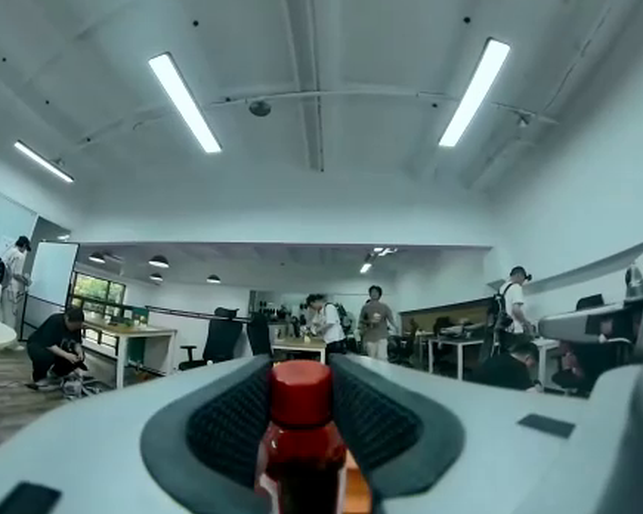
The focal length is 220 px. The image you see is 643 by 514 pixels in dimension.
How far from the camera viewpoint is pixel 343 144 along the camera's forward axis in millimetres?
3039

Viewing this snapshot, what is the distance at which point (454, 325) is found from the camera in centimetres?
445.1

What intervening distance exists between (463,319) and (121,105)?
705.3cm

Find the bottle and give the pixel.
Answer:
(306, 463)

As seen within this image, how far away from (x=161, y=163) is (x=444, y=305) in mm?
6637

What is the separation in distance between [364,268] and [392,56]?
470.7 centimetres

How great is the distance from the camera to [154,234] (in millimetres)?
3289

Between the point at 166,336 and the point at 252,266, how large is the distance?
9.846 feet

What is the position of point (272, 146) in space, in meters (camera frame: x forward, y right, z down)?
(3.168, -0.736, -1.711)

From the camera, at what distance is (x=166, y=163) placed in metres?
3.371

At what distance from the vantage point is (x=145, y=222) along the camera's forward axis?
10.978 feet

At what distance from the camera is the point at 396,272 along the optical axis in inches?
230.45

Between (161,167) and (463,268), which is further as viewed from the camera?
(463,268)

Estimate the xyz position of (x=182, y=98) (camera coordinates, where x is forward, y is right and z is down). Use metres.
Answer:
(1.462, -1.186, -1.390)

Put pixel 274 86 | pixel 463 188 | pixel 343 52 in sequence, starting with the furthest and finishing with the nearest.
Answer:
pixel 463 188 > pixel 274 86 > pixel 343 52

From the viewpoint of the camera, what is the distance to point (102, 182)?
3.628 metres

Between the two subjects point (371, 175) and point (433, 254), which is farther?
point (433, 254)

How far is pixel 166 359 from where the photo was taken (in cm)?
262.2
